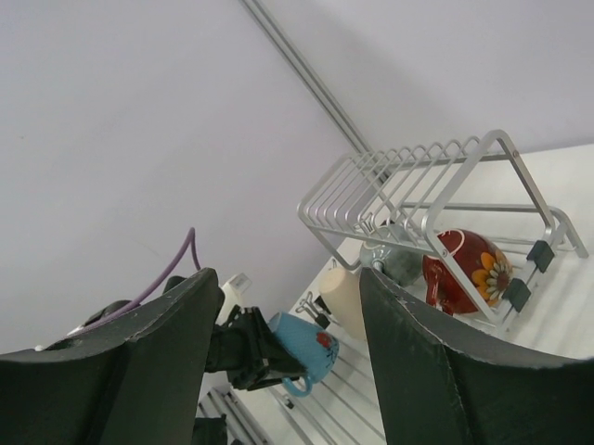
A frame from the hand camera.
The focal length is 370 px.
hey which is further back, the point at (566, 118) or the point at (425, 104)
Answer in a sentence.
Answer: Between the point at (566, 118) and the point at (425, 104), the greater distance from the camera belongs to the point at (425, 104).
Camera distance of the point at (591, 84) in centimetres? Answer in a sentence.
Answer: Looking through the camera, the point at (591, 84) is about 55.5 centimeters away.
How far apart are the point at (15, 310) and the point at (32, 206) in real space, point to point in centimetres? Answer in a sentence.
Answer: Between the point at (15, 310) and the point at (32, 206), the distance is 19.7 centimeters.
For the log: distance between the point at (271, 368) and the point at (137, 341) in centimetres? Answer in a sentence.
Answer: As the crow flies, the point at (271, 368) to the point at (137, 341) is 43.8 centimeters.
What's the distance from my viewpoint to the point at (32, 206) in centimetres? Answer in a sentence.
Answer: Relative to the camera, the point at (32, 206) sits at a depth of 67.8 centimeters.
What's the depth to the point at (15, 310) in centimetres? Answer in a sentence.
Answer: The point at (15, 310) appears at a camera distance of 67.1 centimeters.
